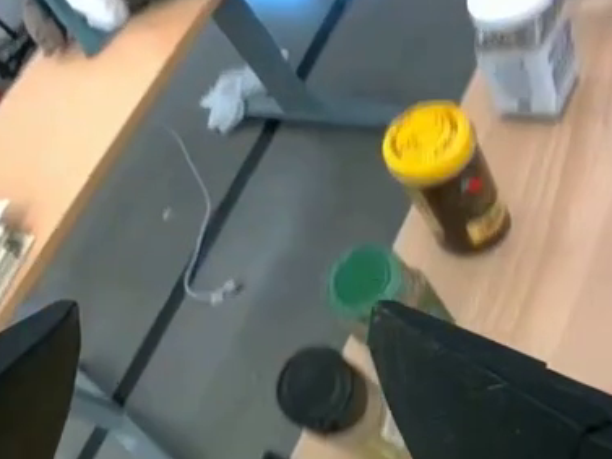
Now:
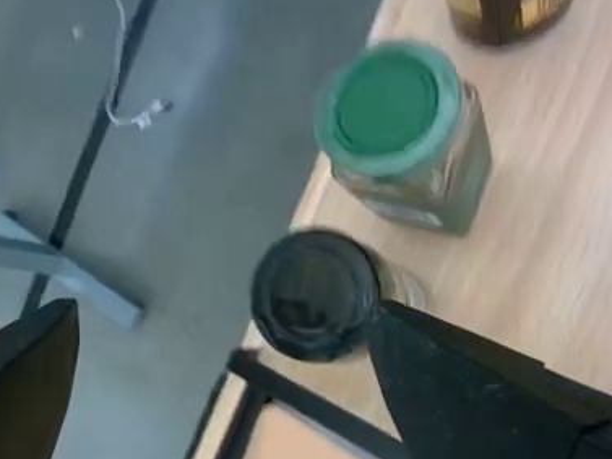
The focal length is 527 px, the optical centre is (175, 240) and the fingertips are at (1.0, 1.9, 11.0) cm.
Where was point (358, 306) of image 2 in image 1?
[340, 394]
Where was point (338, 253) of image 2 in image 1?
[328, 358]
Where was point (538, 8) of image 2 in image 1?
[480, 233]
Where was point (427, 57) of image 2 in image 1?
[386, 253]
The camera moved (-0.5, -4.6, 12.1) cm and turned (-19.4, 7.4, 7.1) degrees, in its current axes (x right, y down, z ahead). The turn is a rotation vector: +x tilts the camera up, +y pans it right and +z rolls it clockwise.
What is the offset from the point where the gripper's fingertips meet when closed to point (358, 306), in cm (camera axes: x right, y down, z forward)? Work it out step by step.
Same point in image 1: (340, 394)
Lens distortion: small
Corrected for the turn = (340, 394) rotated by (19.4, -7.4, -7.1) degrees = (269, 194)
Disparity in y = 194 - 306 = -112 px
Pixels from centre = 194 - 240 = -46 px
Depth = (focal length * move down - pixels from centre * move ahead) / disparity = (527 * (-4.6) - (-46) * 12.1) / (-112) = (-2424.2 - (-556.6)) / (-112) = -1867.6 / (-112) = 16.7 cm
Right of the camera = (x - centre x) * depth / focal length = (358 - 175) * 16.7 / 527 = 5.8 cm
Down from the camera = (y - centre y) * depth / focal length = (306 - 240) * 16.7 / 527 = 2.1 cm
From the fingertips = (right, down, depth) - fingertips = (5.8, 2.1, 16.7) - (1.0, 1.9, 11.0) = (4.8, 0.2, 5.7) cm
Between the fingers? no
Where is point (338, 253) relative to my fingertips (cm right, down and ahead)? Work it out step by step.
Same point in image 1: (328, 358)
Lens distortion: small
Corrected for the turn = (328, 358) rotated by (19.4, -7.4, -7.1) degrees = (257, 162)
Disparity in y = 162 - 253 = -91 px
Pixels from centre = 162 - 240 = -78 px
Depth = (focal length * move down - pixels from centre * move ahead) / disparity = (527 * (-4.6) - (-78) * 12.1) / (-91) = (-2424.2 - (-943.8)) / (-91) = -1480.4 / (-91) = 16.3 cm
Right of the camera = (x - centre x) * depth / focal length = (338 - 175) * 16.3 / 527 = 5.0 cm
Down from the camera = (y - centre y) * depth / focal length = (253 - 240) * 16.3 / 527 = 0.4 cm
From the fingertips = (right, down, depth) - fingertips = (5.0, 0.4, 16.3) - (1.0, 1.9, 11.0) = (4.0, -1.5, 5.3) cm
Between the fingers? no
